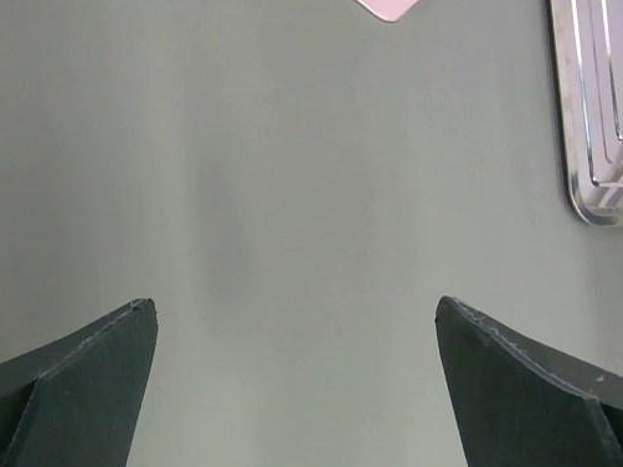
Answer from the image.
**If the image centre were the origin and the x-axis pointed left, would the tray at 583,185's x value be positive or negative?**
Negative

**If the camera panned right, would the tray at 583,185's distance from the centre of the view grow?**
No

